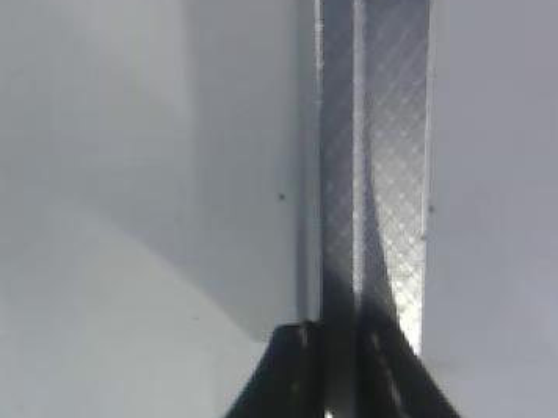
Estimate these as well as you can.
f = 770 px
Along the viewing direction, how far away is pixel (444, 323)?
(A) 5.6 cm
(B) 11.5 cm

(B) 11.5 cm

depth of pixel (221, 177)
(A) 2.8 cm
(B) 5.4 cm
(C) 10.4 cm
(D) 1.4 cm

(C) 10.4 cm

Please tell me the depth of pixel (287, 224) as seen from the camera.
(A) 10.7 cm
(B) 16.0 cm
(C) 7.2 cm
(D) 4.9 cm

(A) 10.7 cm

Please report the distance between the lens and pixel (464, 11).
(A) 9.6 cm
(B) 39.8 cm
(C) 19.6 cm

(A) 9.6 cm

